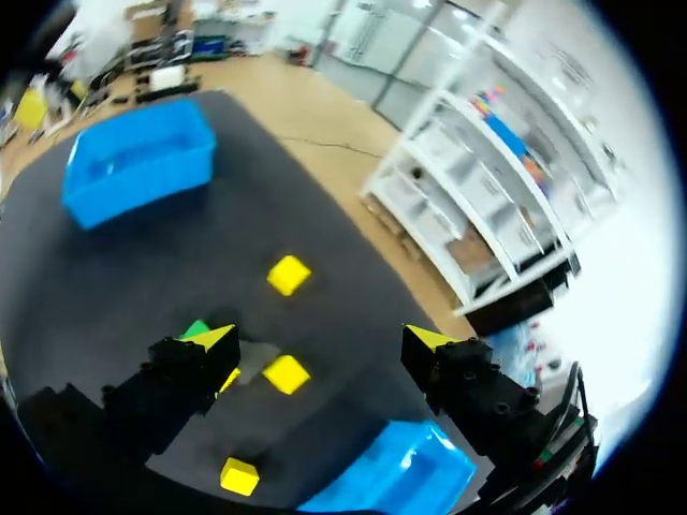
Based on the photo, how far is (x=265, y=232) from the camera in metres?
0.296

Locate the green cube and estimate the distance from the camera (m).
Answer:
(194, 328), 0.182 m

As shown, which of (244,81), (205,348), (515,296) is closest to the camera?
(205,348)

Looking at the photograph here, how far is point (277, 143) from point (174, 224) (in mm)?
258

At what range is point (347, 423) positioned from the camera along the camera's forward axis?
208 millimetres

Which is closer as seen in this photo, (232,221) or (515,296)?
(232,221)

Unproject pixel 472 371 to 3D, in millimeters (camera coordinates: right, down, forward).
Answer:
(48, 41, 57)

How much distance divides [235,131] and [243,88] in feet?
7.274

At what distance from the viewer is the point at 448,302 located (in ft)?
4.681

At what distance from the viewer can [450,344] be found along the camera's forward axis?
2.88 inches

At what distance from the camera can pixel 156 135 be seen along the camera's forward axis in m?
0.279

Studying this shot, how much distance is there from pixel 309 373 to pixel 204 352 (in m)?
0.191

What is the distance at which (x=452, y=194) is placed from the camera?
1105 mm

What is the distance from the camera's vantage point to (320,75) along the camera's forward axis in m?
2.779

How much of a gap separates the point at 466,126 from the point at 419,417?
170.7cm

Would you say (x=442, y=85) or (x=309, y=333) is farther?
(x=442, y=85)

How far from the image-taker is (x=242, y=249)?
27.0cm

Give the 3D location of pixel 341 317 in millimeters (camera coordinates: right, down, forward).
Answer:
(15, 84, 278)
